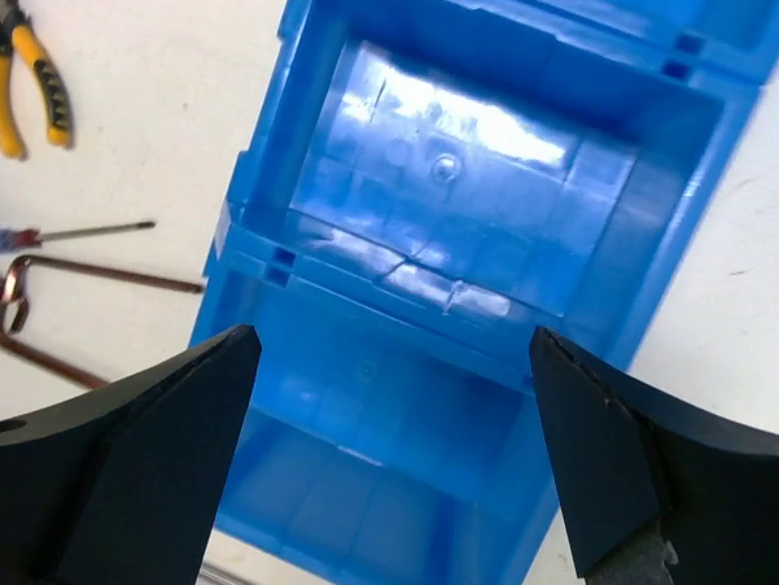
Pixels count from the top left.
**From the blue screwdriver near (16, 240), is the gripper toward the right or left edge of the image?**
right

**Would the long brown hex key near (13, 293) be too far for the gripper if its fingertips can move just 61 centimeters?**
no

